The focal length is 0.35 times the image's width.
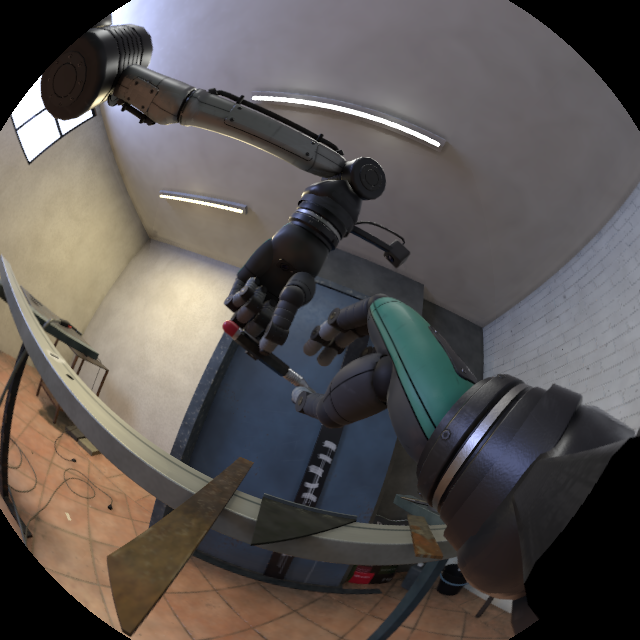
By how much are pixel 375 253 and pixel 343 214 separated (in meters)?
1.769

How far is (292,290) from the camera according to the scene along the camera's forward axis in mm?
189

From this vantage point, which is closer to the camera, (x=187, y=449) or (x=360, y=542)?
(x=360, y=542)

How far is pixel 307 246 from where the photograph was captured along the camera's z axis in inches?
8.20

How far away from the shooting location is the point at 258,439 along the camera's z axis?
1130 millimetres

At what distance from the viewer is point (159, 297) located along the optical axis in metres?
2.340

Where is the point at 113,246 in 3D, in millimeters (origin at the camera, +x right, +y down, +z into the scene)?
(-2872, -1022, 2047)

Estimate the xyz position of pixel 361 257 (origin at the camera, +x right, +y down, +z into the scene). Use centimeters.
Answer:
(37.4, -56.3, 194.0)

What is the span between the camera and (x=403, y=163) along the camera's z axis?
42.96 inches

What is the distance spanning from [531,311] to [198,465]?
9.202 ft

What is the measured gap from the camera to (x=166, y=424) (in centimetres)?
175.9

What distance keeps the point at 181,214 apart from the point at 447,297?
3071mm

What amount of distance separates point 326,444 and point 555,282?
2.201 meters

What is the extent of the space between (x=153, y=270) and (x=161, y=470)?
328.3 centimetres

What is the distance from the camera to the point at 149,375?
193.0 cm

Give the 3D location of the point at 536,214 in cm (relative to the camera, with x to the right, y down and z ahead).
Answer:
(148.3, -72.3, 88.9)

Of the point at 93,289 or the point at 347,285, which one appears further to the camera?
the point at 93,289

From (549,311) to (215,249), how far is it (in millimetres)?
3582

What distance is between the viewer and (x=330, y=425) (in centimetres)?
11.9

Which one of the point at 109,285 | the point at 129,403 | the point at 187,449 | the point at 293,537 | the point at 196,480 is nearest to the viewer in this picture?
the point at 293,537

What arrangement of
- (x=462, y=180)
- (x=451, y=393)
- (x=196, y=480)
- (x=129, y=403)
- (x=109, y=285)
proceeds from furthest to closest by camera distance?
(x=109, y=285)
(x=129, y=403)
(x=462, y=180)
(x=196, y=480)
(x=451, y=393)

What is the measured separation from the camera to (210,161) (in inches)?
55.62

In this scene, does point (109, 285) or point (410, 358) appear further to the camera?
point (109, 285)
